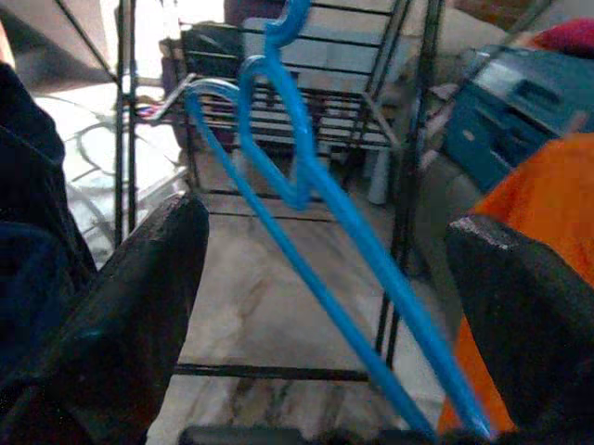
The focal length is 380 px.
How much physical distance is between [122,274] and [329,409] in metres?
0.827

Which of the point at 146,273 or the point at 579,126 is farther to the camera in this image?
the point at 579,126

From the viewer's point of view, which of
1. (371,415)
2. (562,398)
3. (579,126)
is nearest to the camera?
(562,398)

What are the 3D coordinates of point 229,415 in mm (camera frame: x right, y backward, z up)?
(-137, -751, -398)

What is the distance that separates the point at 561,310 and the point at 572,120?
2.205 feet

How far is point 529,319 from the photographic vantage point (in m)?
0.069

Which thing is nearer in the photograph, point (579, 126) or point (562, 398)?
point (562, 398)

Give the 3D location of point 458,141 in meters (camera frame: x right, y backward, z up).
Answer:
(0.384, -0.892, 0.183)

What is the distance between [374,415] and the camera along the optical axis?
78.5 centimetres

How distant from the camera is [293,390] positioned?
807 mm

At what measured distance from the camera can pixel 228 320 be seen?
93.9 centimetres

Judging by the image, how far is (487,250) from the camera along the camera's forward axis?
8.1 centimetres

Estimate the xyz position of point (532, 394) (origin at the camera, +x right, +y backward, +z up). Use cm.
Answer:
(4.3, -6.9, -3.3)

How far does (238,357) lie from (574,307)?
87.3 centimetres

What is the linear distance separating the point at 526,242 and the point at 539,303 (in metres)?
0.015

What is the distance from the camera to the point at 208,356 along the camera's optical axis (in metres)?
0.852

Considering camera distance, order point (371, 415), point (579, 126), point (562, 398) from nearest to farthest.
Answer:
point (562, 398) → point (579, 126) → point (371, 415)

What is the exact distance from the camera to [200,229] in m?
0.095

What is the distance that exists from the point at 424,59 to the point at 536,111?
0.220 metres

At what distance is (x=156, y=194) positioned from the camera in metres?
1.125

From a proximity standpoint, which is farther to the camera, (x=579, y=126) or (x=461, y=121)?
(x=461, y=121)

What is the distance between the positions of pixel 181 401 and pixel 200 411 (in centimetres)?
4.3

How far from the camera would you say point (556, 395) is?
6.3 cm
